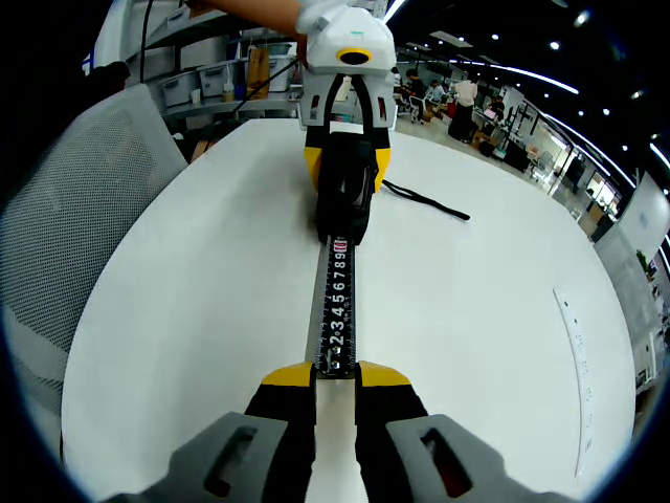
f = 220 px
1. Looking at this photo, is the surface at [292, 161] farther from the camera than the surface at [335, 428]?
Yes.
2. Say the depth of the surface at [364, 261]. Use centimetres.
About 19.5 cm.
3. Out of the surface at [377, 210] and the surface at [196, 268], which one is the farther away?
The surface at [377, 210].
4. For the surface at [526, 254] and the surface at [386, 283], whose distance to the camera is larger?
The surface at [526, 254].
